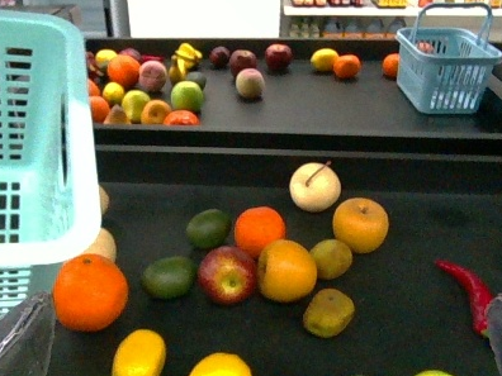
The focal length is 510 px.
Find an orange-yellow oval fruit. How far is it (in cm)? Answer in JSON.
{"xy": [138, 362], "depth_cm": 56.8}
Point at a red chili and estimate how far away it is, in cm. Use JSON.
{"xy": [467, 288], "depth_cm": 71.3}
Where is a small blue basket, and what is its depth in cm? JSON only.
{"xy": [448, 66], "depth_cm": 127.0}
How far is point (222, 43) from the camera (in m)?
1.847
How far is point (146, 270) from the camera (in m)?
0.706
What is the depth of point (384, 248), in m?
0.812
